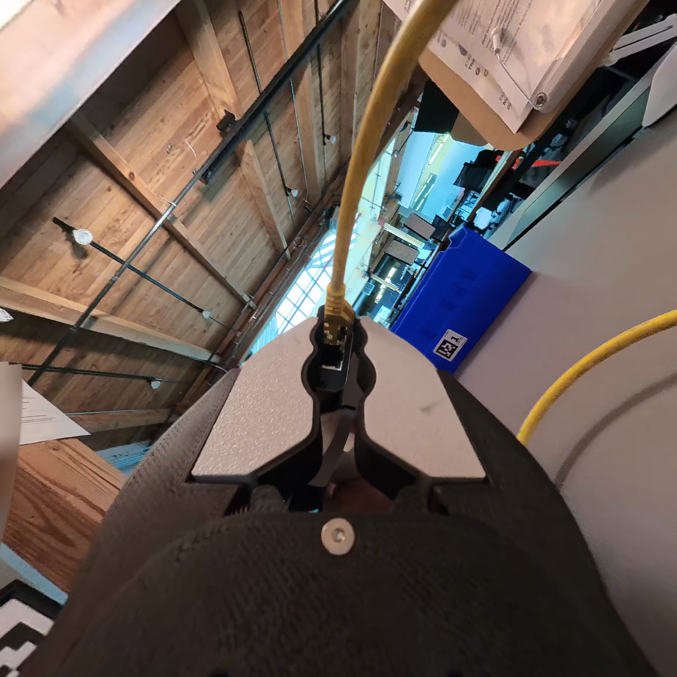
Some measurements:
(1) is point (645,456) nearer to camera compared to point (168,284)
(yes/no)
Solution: Yes
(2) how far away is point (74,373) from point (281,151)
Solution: 395 centimetres
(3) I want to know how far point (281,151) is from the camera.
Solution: 424 centimetres
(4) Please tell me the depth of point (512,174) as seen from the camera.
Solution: 176 centimetres
